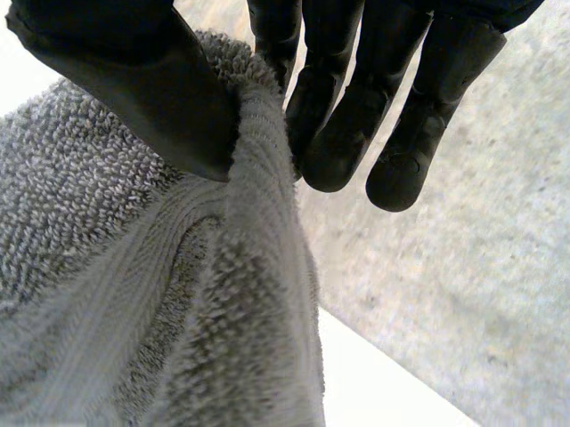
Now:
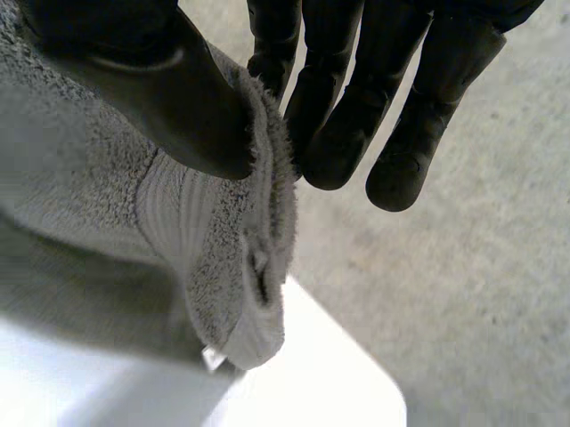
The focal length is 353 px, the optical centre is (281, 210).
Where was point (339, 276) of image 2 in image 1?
[479, 374]
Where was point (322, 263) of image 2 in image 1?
[454, 361]
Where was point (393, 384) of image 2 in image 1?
out of view
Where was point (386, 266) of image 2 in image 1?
[537, 357]
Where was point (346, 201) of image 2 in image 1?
[464, 285]
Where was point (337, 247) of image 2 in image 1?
[466, 340]
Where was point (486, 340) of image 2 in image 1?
out of view
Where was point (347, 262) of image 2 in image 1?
[485, 357]
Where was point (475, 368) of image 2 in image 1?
out of view
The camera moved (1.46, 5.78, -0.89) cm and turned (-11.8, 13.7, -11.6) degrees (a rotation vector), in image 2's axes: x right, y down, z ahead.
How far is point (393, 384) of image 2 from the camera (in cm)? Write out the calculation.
In image 1: out of view, so can't triangulate
Depth by eye ≈ 64.0 cm
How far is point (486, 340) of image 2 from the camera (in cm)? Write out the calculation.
In image 1: out of view, so can't triangulate
Depth by eye ≈ 59.3 cm
